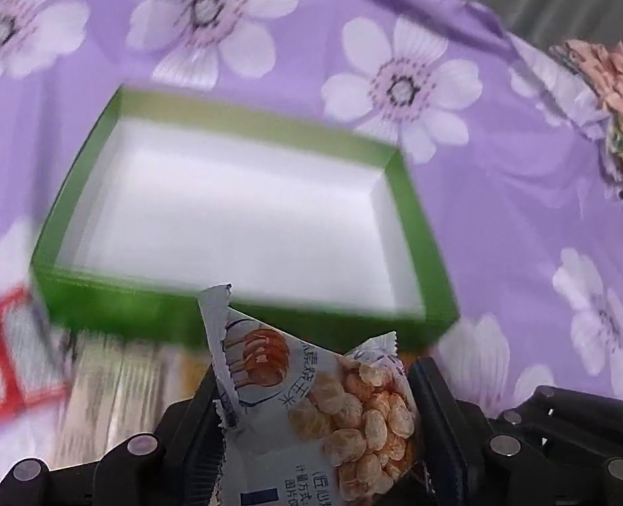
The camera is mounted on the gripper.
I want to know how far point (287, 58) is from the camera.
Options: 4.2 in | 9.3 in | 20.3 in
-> 20.3 in
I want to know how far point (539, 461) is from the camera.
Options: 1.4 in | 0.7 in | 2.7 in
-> 2.7 in
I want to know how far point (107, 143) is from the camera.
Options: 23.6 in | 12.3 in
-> 12.3 in
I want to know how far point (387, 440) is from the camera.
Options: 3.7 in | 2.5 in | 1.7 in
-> 3.7 in
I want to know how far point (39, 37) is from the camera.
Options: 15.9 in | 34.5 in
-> 15.9 in
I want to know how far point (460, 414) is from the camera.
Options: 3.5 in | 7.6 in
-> 3.5 in
